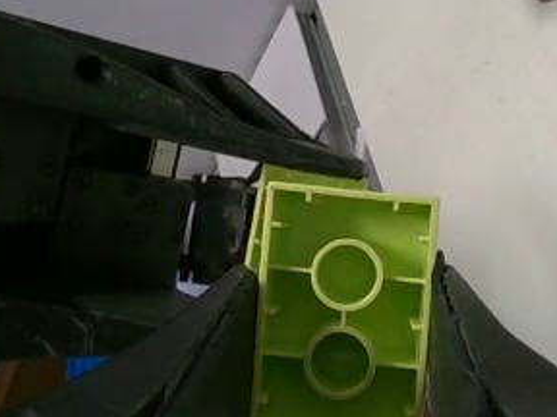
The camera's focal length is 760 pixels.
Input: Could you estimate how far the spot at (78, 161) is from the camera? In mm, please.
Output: Close to 255 mm.
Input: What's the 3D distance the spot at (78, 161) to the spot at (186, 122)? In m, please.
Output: I'd say 0.054 m.
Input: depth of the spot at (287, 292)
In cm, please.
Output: Close to 14.0 cm.
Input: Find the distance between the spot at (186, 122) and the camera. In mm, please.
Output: Approximately 218 mm.
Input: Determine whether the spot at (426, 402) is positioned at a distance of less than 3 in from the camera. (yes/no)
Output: No.
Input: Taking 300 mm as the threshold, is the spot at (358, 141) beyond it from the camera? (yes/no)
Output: Yes.
